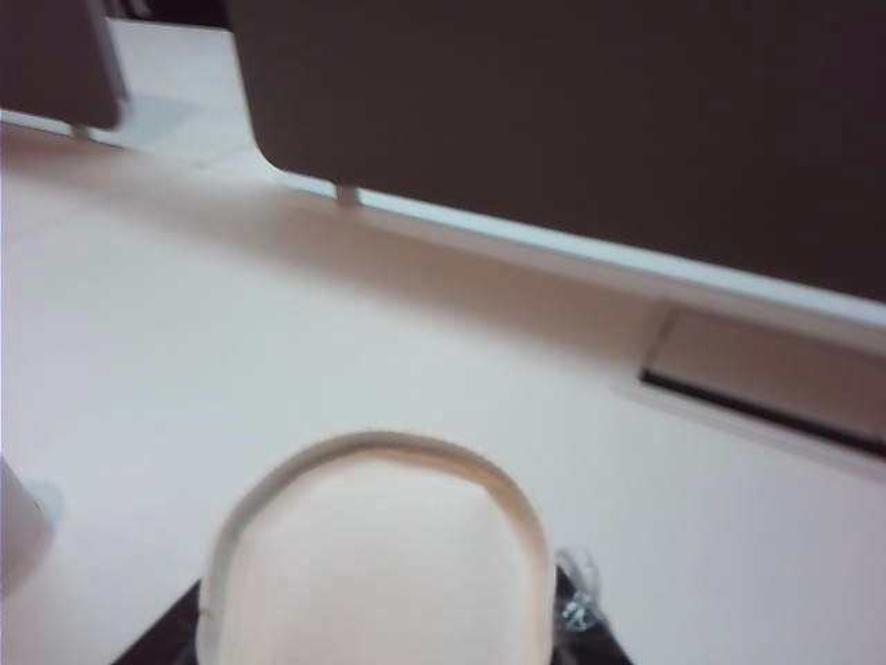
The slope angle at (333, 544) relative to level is 11°.
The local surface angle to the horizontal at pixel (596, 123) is 89°.
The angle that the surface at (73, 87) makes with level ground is 87°.
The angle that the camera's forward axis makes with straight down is 57°.
